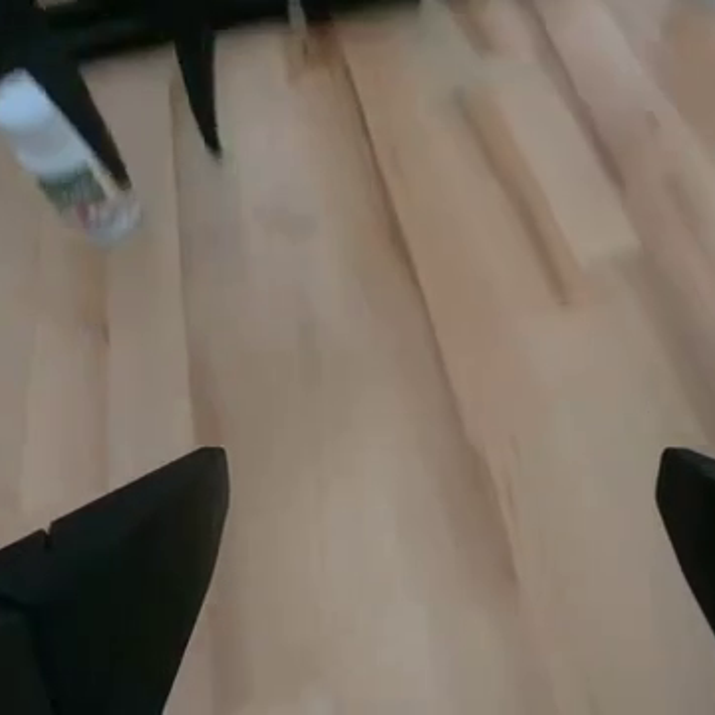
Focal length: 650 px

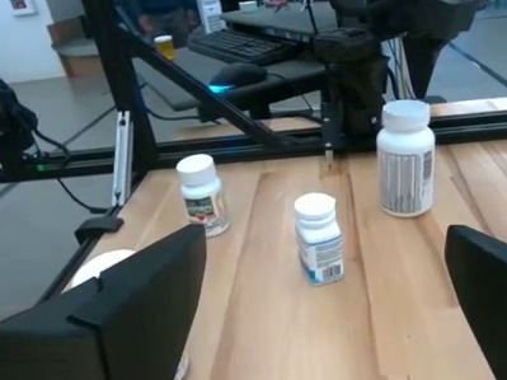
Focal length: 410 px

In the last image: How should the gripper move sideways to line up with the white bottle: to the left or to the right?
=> Right.
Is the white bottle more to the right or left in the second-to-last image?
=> Left.
